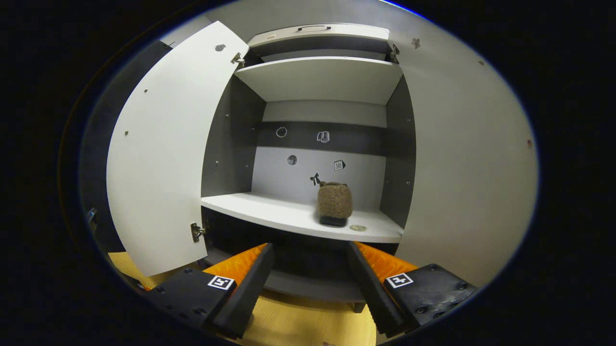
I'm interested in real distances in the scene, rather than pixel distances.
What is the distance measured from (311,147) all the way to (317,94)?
0.236 m

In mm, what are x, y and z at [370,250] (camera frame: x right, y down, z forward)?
(55, 74, 114)

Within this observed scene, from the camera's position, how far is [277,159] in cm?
56.2

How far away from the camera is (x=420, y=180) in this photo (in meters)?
0.198

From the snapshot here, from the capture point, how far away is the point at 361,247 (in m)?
0.125

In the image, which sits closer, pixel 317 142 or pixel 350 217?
pixel 350 217

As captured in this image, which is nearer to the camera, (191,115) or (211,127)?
(191,115)

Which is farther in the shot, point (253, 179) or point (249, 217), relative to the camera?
point (253, 179)

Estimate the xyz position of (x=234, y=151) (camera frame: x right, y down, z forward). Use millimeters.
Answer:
(-240, -95, 450)

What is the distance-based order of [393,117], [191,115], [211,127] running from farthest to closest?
[393,117]
[211,127]
[191,115]

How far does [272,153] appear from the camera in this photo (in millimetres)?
566

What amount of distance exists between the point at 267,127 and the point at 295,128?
121 millimetres

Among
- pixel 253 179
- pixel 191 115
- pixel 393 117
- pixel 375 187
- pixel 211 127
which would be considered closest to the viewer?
pixel 191 115

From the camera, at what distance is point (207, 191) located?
0.350 meters

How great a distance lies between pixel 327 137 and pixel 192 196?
0.469 metres

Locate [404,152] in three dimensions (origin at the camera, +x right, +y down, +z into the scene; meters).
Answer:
(0.229, -0.069, 0.314)

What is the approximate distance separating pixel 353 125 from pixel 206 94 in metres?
0.480

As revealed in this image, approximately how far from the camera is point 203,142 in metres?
0.304

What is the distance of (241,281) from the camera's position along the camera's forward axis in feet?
0.232

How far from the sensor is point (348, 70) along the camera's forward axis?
32.2cm

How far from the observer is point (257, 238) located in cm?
52.1

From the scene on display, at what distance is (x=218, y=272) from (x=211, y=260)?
361 millimetres

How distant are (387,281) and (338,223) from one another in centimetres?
20.5
